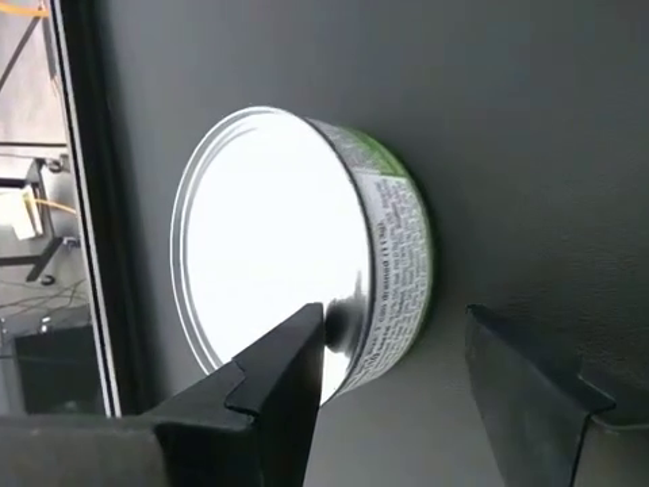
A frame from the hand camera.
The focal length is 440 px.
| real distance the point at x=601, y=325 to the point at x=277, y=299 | 8 centimetres |
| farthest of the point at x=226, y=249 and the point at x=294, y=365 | the point at x=226, y=249 |
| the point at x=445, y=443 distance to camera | 13 centimetres |
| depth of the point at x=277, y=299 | 13 centimetres |
